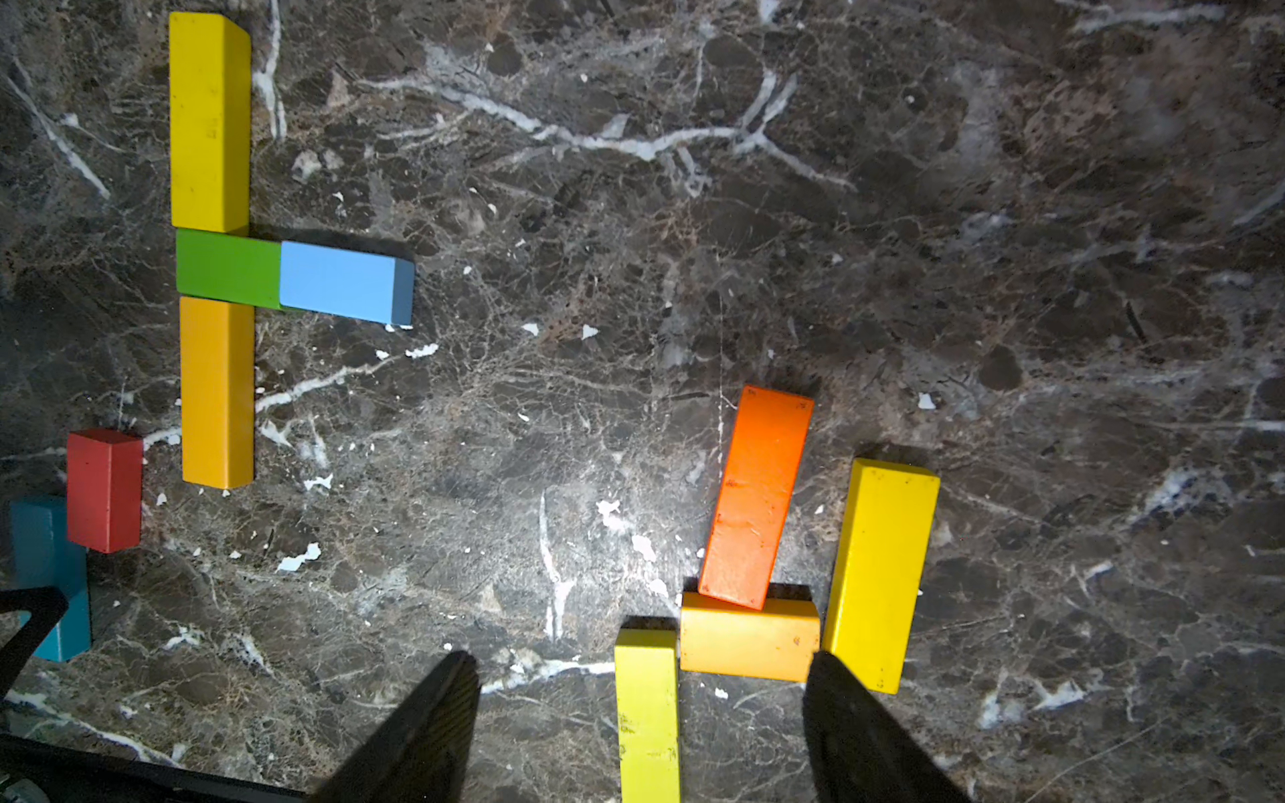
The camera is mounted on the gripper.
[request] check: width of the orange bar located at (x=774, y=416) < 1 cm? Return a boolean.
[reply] False
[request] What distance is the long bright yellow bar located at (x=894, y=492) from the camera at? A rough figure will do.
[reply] 18 cm.
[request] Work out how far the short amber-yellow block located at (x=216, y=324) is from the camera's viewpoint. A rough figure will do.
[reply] 23 cm.
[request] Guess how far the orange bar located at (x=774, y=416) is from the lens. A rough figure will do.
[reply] 19 cm.
